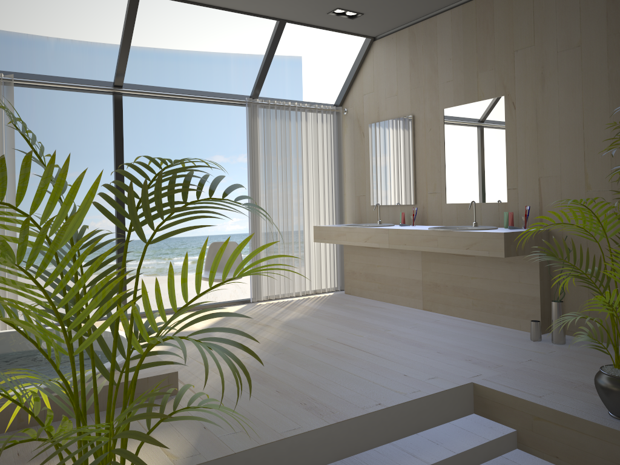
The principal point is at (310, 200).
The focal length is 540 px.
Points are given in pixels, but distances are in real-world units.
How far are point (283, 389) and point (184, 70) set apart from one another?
1379cm

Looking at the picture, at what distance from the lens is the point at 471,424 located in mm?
2806

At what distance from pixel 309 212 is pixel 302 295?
0.91 meters

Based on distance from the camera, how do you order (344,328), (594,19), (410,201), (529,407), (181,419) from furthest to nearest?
1. (410,201)
2. (344,328)
3. (594,19)
4. (529,407)
5. (181,419)

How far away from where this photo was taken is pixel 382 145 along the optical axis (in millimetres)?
5569

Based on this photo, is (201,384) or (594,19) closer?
(201,384)

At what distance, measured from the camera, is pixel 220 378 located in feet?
10.2

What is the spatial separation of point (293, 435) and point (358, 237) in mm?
2906

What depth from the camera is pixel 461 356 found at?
346cm

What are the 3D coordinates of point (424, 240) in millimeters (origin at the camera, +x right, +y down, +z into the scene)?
(934, 330, 4386)

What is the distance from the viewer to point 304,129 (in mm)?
5832

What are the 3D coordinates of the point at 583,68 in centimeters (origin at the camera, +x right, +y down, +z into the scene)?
(194, -93, 379)

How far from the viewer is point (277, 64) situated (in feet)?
53.0

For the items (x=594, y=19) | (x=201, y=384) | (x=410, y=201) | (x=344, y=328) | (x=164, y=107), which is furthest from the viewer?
(x=164, y=107)

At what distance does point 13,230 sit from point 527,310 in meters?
3.78

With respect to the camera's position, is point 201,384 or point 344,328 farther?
point 344,328

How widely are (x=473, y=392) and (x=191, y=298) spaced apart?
1324 centimetres

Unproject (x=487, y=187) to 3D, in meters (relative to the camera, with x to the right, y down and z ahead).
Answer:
(1.49, -0.11, 4.51)

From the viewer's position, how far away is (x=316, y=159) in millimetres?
5897

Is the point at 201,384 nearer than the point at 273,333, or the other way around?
the point at 201,384

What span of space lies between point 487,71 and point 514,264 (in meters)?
1.61

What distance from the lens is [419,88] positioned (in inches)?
202

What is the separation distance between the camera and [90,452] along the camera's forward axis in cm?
100
